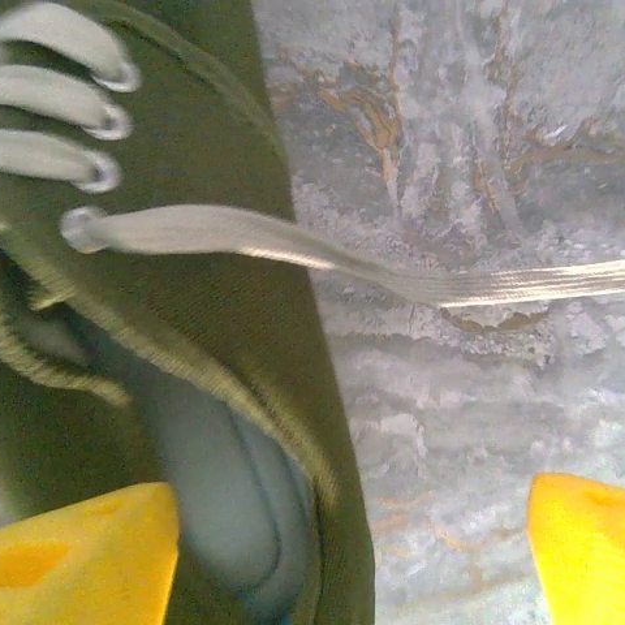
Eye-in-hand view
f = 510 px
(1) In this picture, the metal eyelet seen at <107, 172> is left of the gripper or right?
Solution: Left.
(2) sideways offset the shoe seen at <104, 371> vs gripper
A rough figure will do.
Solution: 5 centimetres to the left.
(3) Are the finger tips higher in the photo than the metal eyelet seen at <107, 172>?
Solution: No.
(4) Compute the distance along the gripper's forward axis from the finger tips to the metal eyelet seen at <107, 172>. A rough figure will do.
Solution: About 3 centimetres.
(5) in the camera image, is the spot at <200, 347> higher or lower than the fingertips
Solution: Higher.
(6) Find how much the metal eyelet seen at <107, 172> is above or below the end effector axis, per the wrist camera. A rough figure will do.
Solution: 5 centimetres up.
